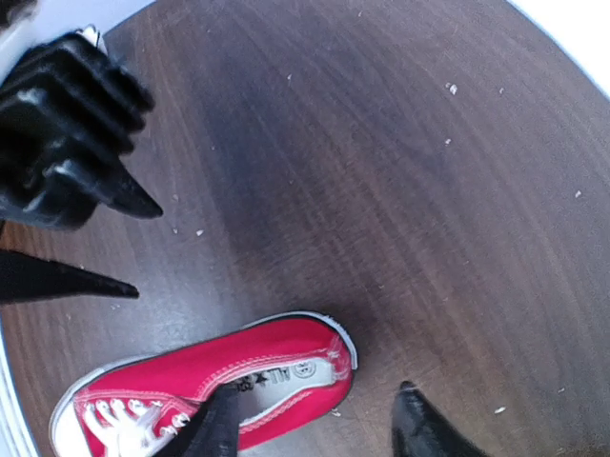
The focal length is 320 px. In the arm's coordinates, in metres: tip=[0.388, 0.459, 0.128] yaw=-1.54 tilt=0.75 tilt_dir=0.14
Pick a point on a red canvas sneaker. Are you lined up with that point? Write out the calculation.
Red canvas sneaker: pixel (291, 364)
Spot straight below the gripper: (326, 377)
Gap right in the image ≈ -0.017 m
Gap up in the image ≈ 0.007 m
Image right, in the arm's axes = (cos(yaw), sin(yaw)) = (cos(-1.54), sin(-1.54)) = (0.031, -1.000)
Image up, in the arm's axes = (-sin(yaw), cos(yaw)) = (1.000, 0.031)
Move = gap right · image right + gap up · image up = -0.017 · (0.031, -1.000) + 0.007 · (1.000, 0.031) = (0.006, 0.017) m
Target = tip + move = (0.388, 0.459) + (0.006, 0.017) = (0.394, 0.476) m
Distance to move = √(0.006² + 0.017²) = 0.018 m
Lined up (within 0.02 m)? 0.018 < 0.02, so yes
